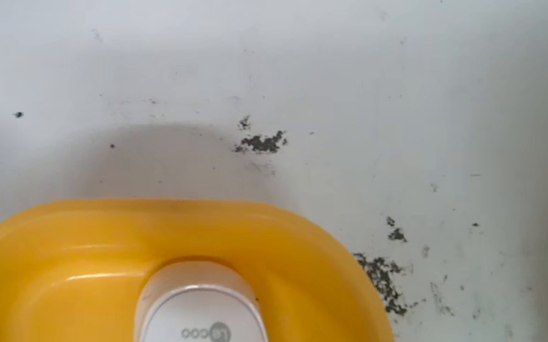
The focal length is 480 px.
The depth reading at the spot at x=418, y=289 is 26.9 centimeters.
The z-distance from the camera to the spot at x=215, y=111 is 27.3 centimeters.
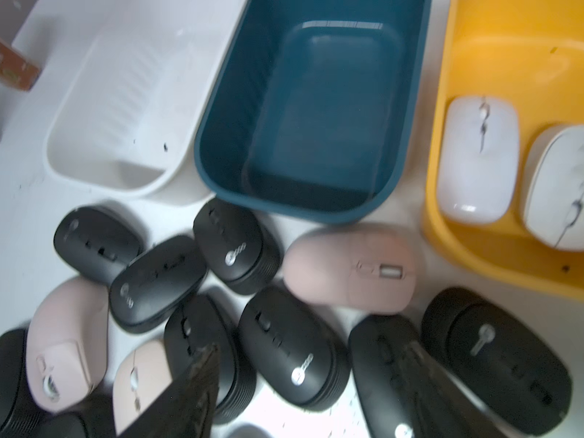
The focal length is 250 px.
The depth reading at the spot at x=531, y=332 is 15.4 centimeters.
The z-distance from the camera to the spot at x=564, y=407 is 14.5 centimeters.
